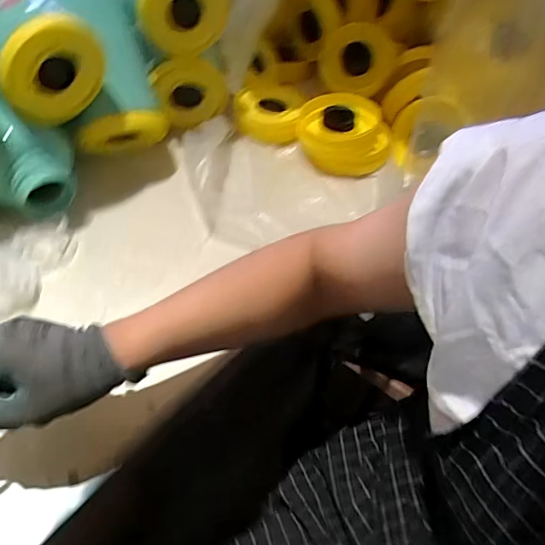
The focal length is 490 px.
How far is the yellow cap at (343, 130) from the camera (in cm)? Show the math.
Opposite edges: (296, 134), (391, 134)
Actual size: about 17.2 cm
Size in pixels = 391 - 296 = 95 px
Depth = focal length * actual size / size in pixels = 490 * 17.2 / 95 = 88.7 cm
